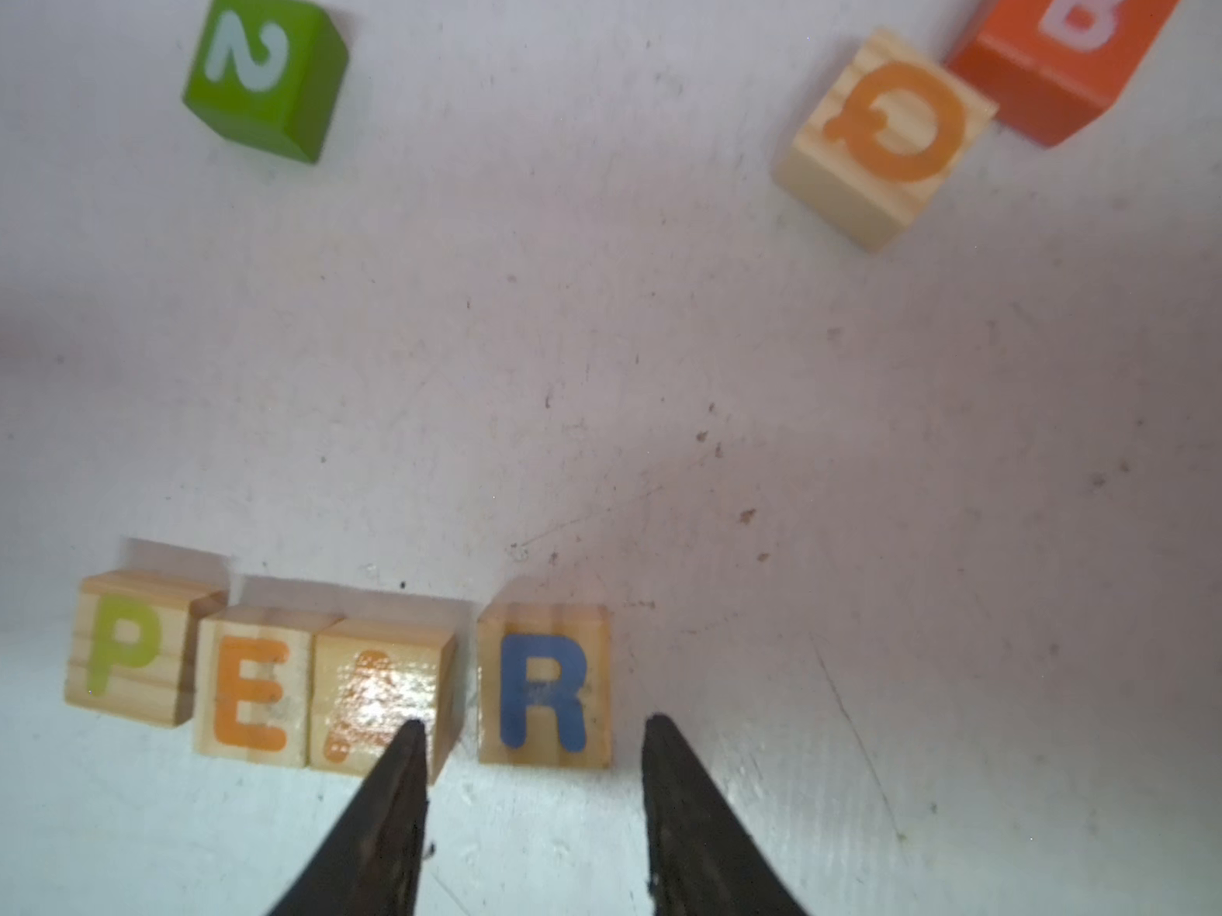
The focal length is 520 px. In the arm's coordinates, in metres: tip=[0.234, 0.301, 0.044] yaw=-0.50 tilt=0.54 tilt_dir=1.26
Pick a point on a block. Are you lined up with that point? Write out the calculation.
Block: at (884, 138)
Spot straight below the gripper: (556, 700)
Offset right in the picture: about 0.071 m
Offset up in the picture: about 0.114 m
Picture right, in the arm's axes = (cos(yaw), sin(yaw)) = (cos(-0.50), sin(-0.50)) = (0.878, -0.479)
Picture up, in the arm's axes = (-sin(yaw), cos(yaw)) = (0.479, 0.878)
Move = offset right * picture right + offset up * picture up = 0.071 * (0.878, -0.479) + 0.114 * (0.479, 0.878) = (0.117, 0.066) m
Target = tip + move = (0.234, 0.301) + (0.117, 0.066) = (0.351, 0.367) m
Length of the move = sqrt(0.117^2 + 0.066^2) = 0.134 m
Lined up (within 0.02 m)? 0.134 >= 0.02, so no
